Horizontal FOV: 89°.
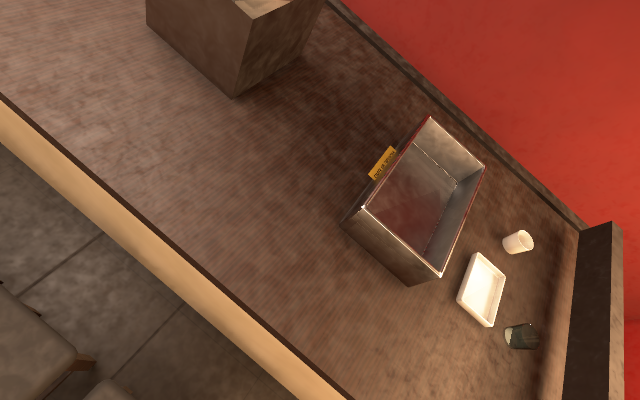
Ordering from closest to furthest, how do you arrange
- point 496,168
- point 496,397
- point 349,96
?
point 496,397, point 349,96, point 496,168

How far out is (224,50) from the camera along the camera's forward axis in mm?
937

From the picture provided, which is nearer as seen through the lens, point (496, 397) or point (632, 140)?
point (496, 397)

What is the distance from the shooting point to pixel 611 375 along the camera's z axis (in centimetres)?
95.6

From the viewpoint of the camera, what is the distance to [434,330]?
1.002m

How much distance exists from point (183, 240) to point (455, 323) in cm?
85.5

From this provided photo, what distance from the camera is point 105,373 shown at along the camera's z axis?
1.467 metres

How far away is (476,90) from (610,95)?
0.685m

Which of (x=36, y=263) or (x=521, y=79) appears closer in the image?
(x=36, y=263)

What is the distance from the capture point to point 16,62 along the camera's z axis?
83.6 cm

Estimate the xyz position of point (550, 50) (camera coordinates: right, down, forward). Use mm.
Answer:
(1277, -828, 1820)

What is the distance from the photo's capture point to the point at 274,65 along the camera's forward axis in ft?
3.767

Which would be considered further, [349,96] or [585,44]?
[585,44]

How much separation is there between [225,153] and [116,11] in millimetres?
579

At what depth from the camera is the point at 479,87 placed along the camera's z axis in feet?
7.022

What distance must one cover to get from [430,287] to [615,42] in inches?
65.91

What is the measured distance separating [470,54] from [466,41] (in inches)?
3.27

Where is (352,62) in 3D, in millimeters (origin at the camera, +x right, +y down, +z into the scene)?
(139, -589, 1407)

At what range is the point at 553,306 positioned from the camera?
126.7 centimetres

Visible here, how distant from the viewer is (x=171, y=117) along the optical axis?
0.948m

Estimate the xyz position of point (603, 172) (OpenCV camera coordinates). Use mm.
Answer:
(1781, -173, 2064)

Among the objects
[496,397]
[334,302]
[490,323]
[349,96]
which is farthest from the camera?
[349,96]

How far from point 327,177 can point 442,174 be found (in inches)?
20.28
